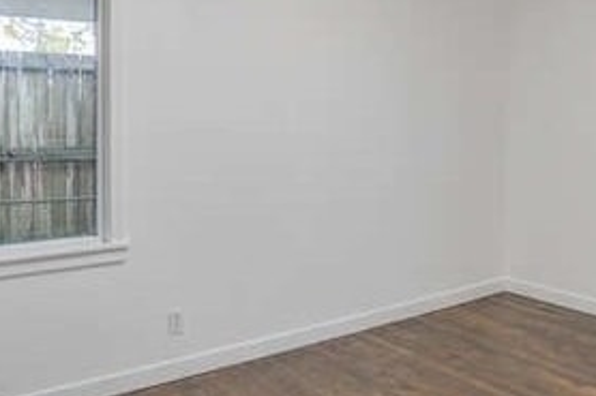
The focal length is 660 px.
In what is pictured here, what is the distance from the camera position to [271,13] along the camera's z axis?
3.67 m

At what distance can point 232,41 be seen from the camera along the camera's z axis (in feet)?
11.7

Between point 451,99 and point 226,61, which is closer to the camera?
point 226,61

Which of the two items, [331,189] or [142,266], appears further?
[331,189]

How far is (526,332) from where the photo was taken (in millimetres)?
4166

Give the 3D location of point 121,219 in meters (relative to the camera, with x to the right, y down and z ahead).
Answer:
(-0.86, 0.09, 3.33)

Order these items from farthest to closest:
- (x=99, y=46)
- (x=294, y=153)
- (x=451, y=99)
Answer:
(x=451, y=99)
(x=294, y=153)
(x=99, y=46)

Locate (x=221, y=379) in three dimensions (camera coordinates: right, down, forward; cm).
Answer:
(-38, 92, 357)

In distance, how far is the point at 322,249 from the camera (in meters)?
4.06

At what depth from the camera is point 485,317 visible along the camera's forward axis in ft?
14.7

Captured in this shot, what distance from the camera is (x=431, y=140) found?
452 centimetres

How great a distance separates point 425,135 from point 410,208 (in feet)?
1.68

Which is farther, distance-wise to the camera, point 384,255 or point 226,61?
point 384,255

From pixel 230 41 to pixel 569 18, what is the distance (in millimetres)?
2482

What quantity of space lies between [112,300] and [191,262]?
0.44 metres

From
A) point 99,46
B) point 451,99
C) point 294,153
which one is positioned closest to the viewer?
point 99,46

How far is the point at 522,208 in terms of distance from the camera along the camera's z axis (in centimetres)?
491

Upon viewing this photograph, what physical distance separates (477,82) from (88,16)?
277cm

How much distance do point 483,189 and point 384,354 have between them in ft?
5.37

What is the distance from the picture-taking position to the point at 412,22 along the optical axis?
4.32 meters

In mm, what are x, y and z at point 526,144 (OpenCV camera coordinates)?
(1712, -409, 4822)

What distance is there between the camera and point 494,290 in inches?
197

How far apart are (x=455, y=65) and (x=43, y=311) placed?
10.0 feet
